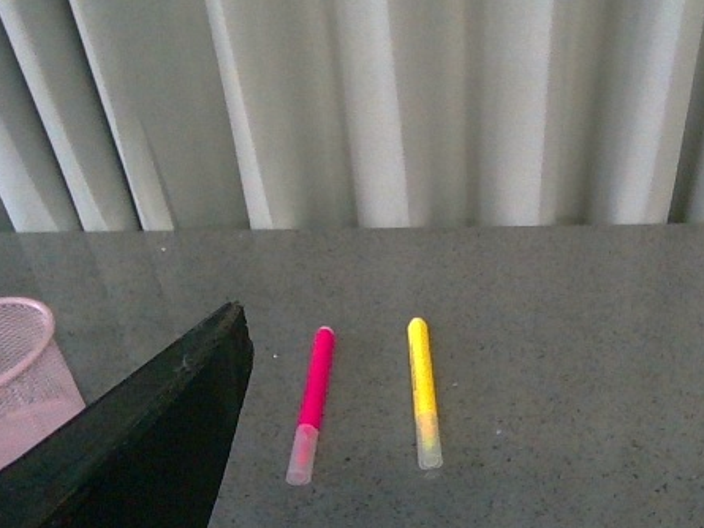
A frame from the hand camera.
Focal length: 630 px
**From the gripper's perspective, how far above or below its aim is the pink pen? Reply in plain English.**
Approximately 28.6cm down.

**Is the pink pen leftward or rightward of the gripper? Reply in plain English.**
Pretty sure it's left.

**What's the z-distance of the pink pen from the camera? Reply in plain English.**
It's 43.2cm away.

